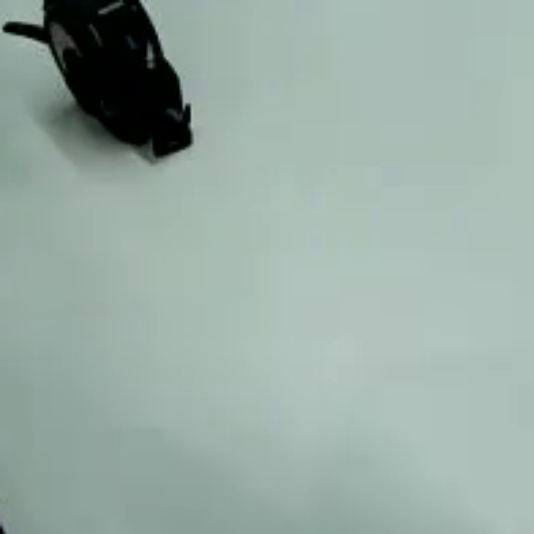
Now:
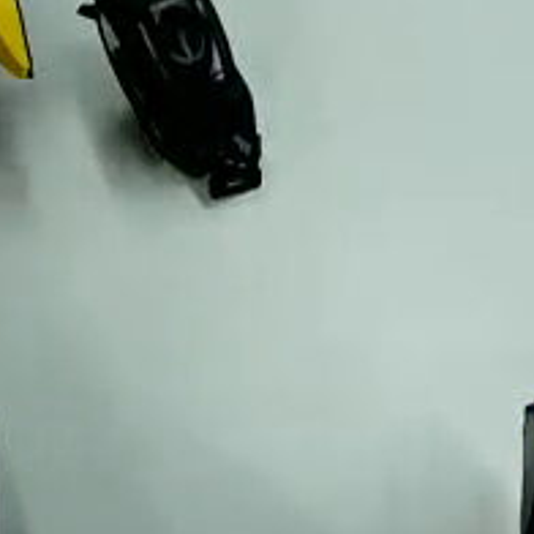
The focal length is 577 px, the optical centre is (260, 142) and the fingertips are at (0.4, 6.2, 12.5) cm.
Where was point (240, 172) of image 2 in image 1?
[176, 134]
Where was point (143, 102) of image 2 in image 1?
[91, 88]
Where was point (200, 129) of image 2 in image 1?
[141, 105]
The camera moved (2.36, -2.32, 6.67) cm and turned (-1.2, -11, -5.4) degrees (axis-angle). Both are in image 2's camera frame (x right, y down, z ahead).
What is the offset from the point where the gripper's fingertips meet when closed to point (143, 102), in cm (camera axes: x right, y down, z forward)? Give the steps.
Match in image 1: (91, 88)
Lens distortion: small
Without the rotation = (91, 88) rotated by (1.2, 11, 5.4) degrees = (212, 68)
Disparity in x = 212 - 143 = 69 px
Pixels from centre = 212 - 260 = -48 px
Depth = (focal length * move right - pixels from centre * move ahead) / disparity = (577 * 2.36 - (-48) * 6.67) / 69 = (1361.72 - (-320.16)) / 69 = 1681.88 / 69 = 24.4 cm
Right of the camera = (x - centre x) * depth / focal length = (143 - 260) * 24.4 / 577 = -4.9 cm
Down from the camera = (y - centre y) * depth / focal length = (102 - 142) * 24.4 / 577 = -1.7 cm
From the fingertips = (right, down, depth) - fingertips = (-4.9, -1.7, 24.4) - (0.4, 6.2, 12.5) = (-5.3, -7.9, 11.9) cm
Between the fingers? no
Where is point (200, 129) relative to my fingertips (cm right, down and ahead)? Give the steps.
Match in image 1: (141, 105)
Lens distortion: small
Without the rotation = (141, 105) rotated by (1.2, 11, 5.4) degrees = (258, 88)
Disparity in x = 258 - 200 = 58 px
Pixels from centre = 258 - 260 = -2 px
Depth = (focal length * move right - pixels from centre * move ahead) / disparity = (577 * 2.36 - (-2) * 6.67) / 58 = (1361.72 - (-13.34)) / 58 = 1375.06 / 58 = 23.7 cm
Right of the camera = (x - centre x) * depth / focal length = (200 - 260) * 23.7 / 577 = -2.5 cm
Down from the camera = (y - centre y) * depth / focal length = (129 - 142) * 23.7 / 577 = -0.5 cm
From the fingertips = (right, down, depth) - fingertips = (-2.5, -0.5, 23.7) - (0.4, 6.2, 12.5) = (-2.9, -6.7, 11.2) cm
Between the fingers? no
